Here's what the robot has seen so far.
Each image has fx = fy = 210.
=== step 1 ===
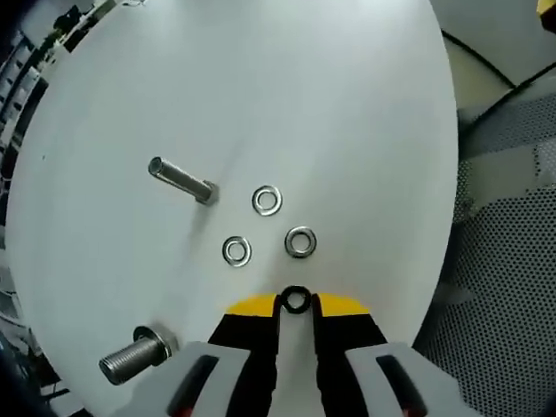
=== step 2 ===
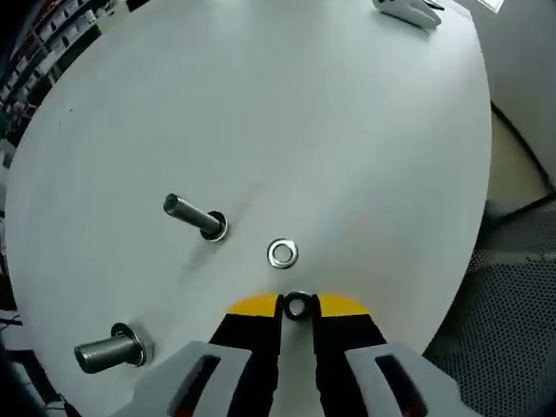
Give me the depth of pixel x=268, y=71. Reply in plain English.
From where the picture was taken, pixel x=268, y=71 is about 18.2cm away.
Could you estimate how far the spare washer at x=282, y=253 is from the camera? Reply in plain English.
From the viewpoint of this photo, the spare washer at x=282, y=253 is 13.5cm away.
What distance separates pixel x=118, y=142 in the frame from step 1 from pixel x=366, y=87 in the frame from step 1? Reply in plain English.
The distance from pixel x=118, y=142 in the frame from step 1 to pixel x=366, y=87 in the frame from step 1 is 24.3cm.
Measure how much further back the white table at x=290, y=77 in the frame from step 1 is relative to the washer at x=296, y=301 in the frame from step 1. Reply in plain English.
Measured from the camera, the white table at x=290, y=77 in the frame from step 1 sits behind the washer at x=296, y=301 in the frame from step 1 by 2.7cm.
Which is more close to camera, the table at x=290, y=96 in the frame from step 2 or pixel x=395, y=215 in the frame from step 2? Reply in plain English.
For the table at x=290, y=96 in the frame from step 2 versus pixel x=395, y=215 in the frame from step 2, closer to the camera is pixel x=395, y=215 in the frame from step 2.
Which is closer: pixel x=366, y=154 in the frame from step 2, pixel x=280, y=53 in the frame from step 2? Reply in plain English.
Between pixel x=366, y=154 in the frame from step 2 and pixel x=280, y=53 in the frame from step 2, the one that comes first in depth is pixel x=366, y=154 in the frame from step 2.
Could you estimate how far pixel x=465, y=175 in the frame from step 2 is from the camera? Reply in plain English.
The estimated depth of pixel x=465, y=175 in the frame from step 2 from the camera is 13.8cm.
